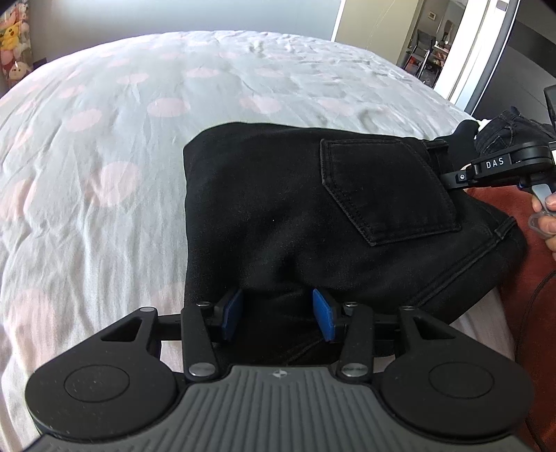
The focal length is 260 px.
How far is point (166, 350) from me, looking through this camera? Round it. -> It's about 15 cm away.
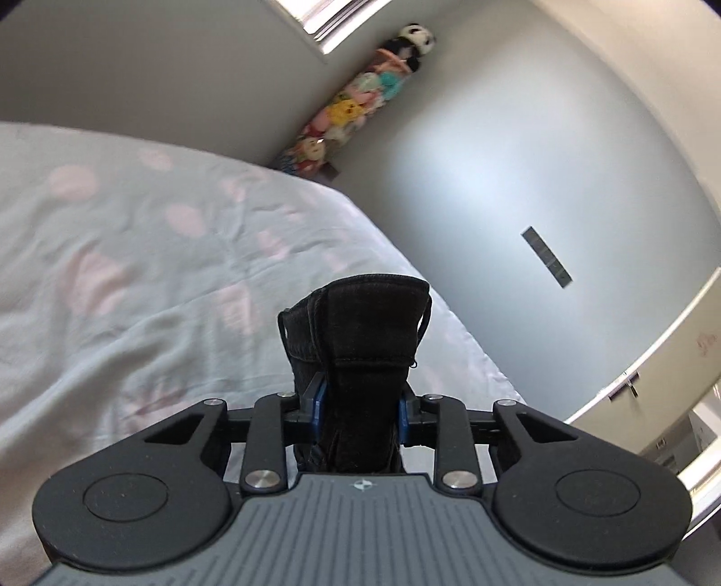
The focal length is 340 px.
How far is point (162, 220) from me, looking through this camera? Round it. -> It's about 35 cm away.
